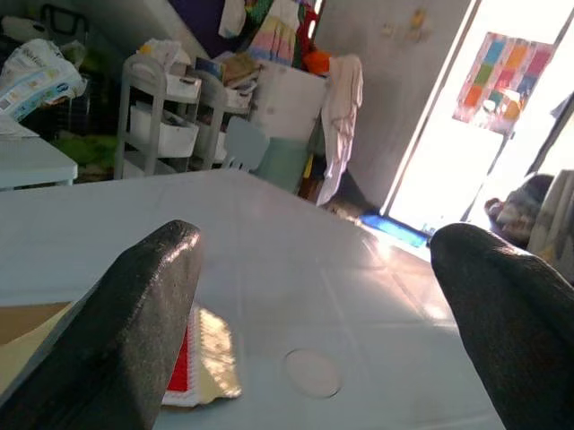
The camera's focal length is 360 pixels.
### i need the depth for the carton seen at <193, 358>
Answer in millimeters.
250

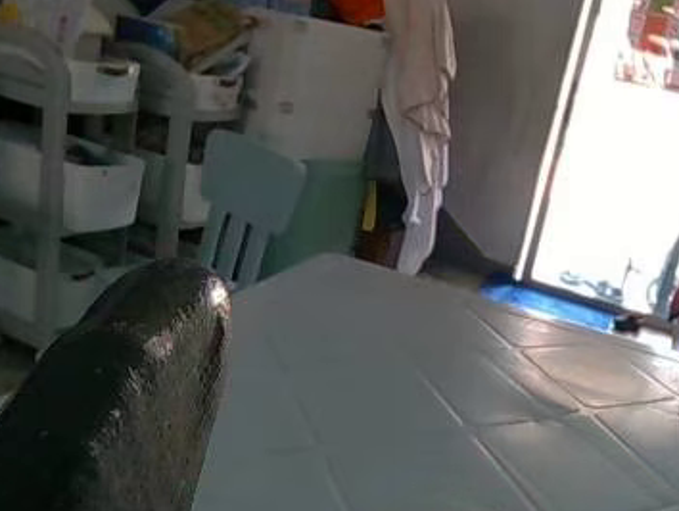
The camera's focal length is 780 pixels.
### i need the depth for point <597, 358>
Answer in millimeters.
681

